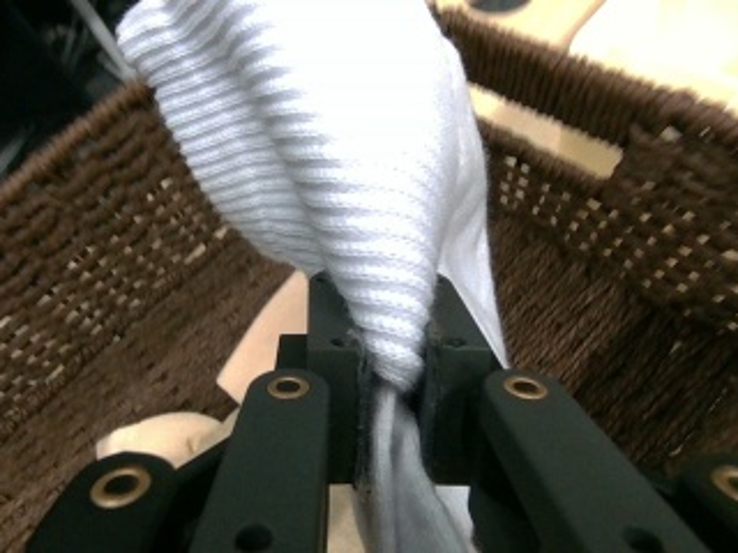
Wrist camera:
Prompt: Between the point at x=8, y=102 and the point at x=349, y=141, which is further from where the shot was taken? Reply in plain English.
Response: Between the point at x=349, y=141 and the point at x=8, y=102, the more distant from the lens is the point at x=8, y=102.

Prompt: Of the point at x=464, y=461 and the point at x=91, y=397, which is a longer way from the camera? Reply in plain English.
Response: When the point at x=464, y=461 and the point at x=91, y=397 are compared by camera distance, the farther is the point at x=91, y=397.

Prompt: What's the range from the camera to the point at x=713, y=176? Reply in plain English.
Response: From the lens, the point at x=713, y=176 is about 16.4 cm away.

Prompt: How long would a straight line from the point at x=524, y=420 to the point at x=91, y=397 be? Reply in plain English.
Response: The distance of the point at x=524, y=420 from the point at x=91, y=397 is about 27.6 cm.

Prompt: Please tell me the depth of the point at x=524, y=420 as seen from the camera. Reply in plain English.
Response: The point at x=524, y=420 is at a depth of 6.7 cm.

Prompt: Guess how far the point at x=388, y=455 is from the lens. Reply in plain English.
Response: The depth of the point at x=388, y=455 is 8.6 cm.

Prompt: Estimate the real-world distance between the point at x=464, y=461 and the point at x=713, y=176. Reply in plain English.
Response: The estimated distance from the point at x=713, y=176 to the point at x=464, y=461 is 13.6 cm.

